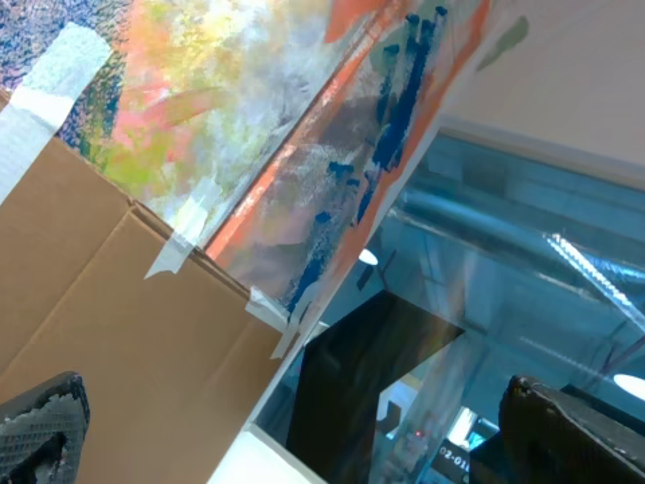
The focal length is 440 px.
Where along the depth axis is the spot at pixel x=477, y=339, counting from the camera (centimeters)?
The spot at pixel x=477, y=339 sits 96.6 cm from the camera.
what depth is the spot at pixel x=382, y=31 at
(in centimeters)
From where the picture was taken, the spot at pixel x=382, y=31 is about 81.4 cm away.
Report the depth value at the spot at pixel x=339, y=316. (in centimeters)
From the viewpoint of this photo, the spot at pixel x=339, y=316 is 106.1 cm away.
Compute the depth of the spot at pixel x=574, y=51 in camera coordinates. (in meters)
The range from the camera to the spot at pixel x=574, y=51 is 1.057 m.
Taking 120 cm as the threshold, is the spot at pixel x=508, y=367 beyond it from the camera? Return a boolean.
false
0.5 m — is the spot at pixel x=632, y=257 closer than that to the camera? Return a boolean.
false
